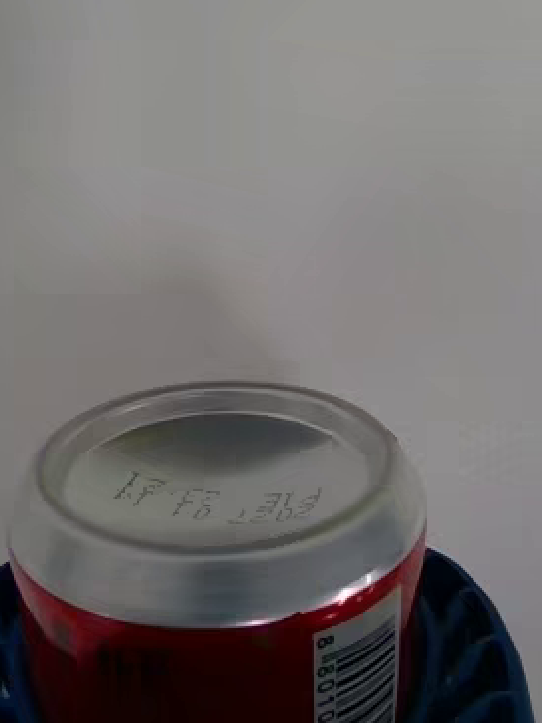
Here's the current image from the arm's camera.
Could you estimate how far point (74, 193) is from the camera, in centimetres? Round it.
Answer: Close to 17 centimetres.
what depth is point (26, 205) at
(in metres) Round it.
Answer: 0.17 metres from the camera.
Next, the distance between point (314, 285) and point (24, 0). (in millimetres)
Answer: Close to 93 millimetres.
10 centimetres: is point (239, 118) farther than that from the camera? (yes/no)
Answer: Yes.
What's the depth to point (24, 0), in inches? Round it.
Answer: Estimated at 7 inches.
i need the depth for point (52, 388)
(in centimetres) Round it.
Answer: I'd estimate 17 centimetres.
